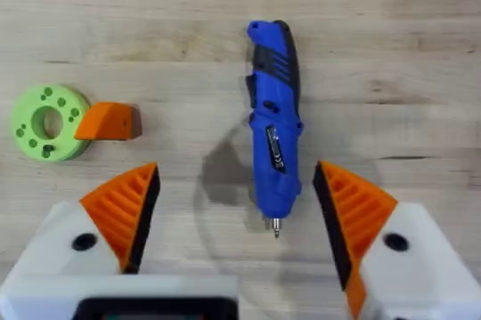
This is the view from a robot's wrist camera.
**Question:** How long is the blue screwdriver at column 274, row 124 in actual size? Reply in plain English.
**Answer:** The overall length of the blue screwdriver at column 274, row 124 works out to 199 millimetres.

**Question:** Check whether the blue screwdriver at column 274, row 124 measures more than 27 millimetres from side to side. True or false?
**Answer:** true

**Question:** distance from camera to the blue screwdriver at column 274, row 124? Reply in plain English.
**Answer:** The distance from the camera to the blue screwdriver at column 274, row 124 is 323 millimetres.

